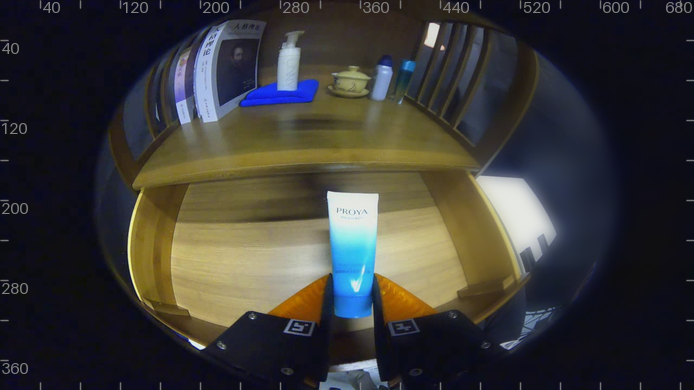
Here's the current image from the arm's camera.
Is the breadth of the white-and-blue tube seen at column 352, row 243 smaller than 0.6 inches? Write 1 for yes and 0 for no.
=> 0
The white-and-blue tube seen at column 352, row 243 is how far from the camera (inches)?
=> 4.7
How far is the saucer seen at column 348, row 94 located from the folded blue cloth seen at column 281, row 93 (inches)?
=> 5.0
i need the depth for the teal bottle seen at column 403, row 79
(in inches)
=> 11.3
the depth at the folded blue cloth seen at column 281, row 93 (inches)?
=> 9.4
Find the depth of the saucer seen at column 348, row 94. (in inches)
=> 11.2
